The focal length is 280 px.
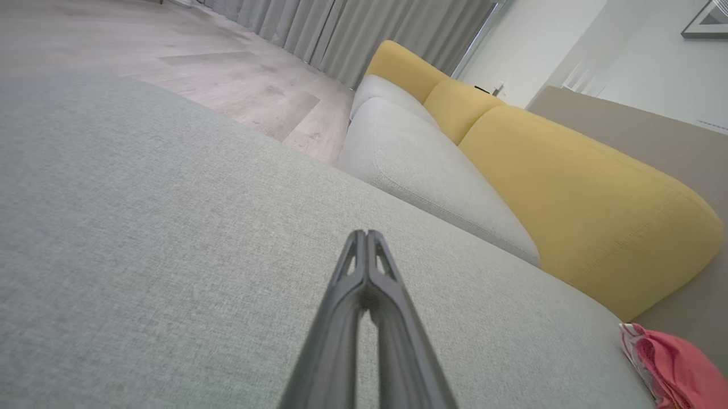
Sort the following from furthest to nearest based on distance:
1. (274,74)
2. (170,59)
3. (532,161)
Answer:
(274,74), (170,59), (532,161)

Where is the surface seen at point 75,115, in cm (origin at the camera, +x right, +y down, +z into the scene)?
(-25.0, -8.9, 22.9)

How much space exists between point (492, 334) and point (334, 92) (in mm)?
2801

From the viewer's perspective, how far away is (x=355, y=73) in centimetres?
329.0

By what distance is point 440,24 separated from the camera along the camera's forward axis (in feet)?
9.95

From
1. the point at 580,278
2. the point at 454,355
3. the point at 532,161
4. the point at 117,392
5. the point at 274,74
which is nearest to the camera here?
the point at 117,392

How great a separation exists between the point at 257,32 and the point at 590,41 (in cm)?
310.6

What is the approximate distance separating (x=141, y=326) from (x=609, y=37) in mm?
2281

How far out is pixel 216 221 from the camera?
207 mm

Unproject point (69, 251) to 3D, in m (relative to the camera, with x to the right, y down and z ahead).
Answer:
(-0.158, 0.019, 0.142)

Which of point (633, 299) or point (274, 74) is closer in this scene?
point (633, 299)

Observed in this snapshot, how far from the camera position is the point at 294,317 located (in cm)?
17.8

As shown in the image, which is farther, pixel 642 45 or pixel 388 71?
pixel 388 71

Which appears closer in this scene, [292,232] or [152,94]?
[292,232]

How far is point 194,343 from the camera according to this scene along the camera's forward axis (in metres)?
0.14

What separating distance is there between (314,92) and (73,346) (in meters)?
2.46

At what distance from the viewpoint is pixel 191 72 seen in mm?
1348

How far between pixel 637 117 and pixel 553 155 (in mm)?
466

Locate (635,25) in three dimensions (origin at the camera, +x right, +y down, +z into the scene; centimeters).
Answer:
(151.2, -106.9, 143.3)

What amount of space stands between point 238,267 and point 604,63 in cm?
222.0

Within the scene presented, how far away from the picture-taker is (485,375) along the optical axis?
21.9 centimetres

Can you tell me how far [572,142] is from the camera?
36.18 inches

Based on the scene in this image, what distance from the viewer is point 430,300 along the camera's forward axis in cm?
25.7
